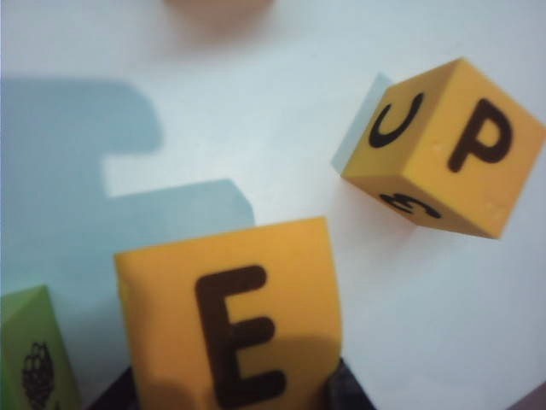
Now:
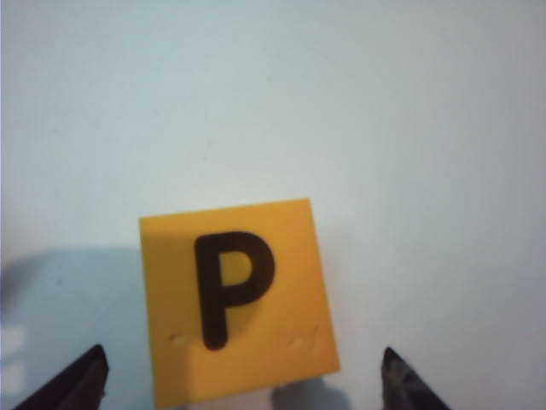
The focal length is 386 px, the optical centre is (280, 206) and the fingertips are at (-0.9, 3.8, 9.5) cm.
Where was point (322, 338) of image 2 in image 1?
[501, 214]
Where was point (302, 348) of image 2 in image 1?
[489, 209]
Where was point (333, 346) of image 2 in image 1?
[504, 222]
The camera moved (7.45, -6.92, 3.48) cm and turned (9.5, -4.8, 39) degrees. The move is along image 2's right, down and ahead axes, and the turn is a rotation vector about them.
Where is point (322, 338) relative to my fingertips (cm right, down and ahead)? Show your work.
Same point in image 1: (501, 214)
Lens distortion: small
Corrected for the turn = (501, 214) rotated by (-9.5, 4.8, -39) degrees = (515, 118)
Disparity in y = 118 - 338 = -220 px
Pixels from centre = 118 - 206 = -88 px
Depth = (focal length * move down - pixels from centre * move ahead) / disparity = (386 * (-6.92) - (-88) * 3.48) / (-220) = (-2671.12 - (-306.24)) / (-220) = -2364.88 / (-220) = 10.7 cm
Right of the camera = (x - centre x) * depth / focal length = (322 - 280) * 10.7 / 386 = 1.2 cm
Down from the camera = (y - centre y) * depth / focal length = (338 - 206) * 10.7 / 386 = 3.7 cm
Offset = (right, down, depth) - fingertips = (1.2, 3.7, 10.7) - (-0.9, 3.8, 9.5) = (2.1, -0.1, 1.2) cm
Between the fingers? maybe
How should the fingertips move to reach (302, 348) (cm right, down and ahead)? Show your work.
Same point in image 1: (489, 209)
Lens distortion: small
Corrected for the turn = (489, 209) rotated by (-9.5, 4.8, -39) degrees = (501, 122)
Disparity in y = 122 - 348 = -226 px
Pixels from centre = 122 - 206 = -84 px
Depth = (focal length * move down - pixels from centre * move ahead) / disparity = (386 * (-6.92) - (-84) * 3.48) / (-226) = (-2671.12 - (-292.32)) / (-226) = -2378.8 / (-226) = 10.5 cm
Right of the camera = (x - centre x) * depth / focal length = (302 - 280) * 10.5 / 386 = 0.6 cm
Down from the camera = (y - centre y) * depth / focal length = (348 - 206) * 10.5 / 386 = 3.9 cm
Offset = (right, down, depth) - fingertips = (0.6, 3.9, 10.5) - (-0.9, 3.8, 9.5) = (1.5, 0.1, 1.0) cm
Between the fingers? maybe
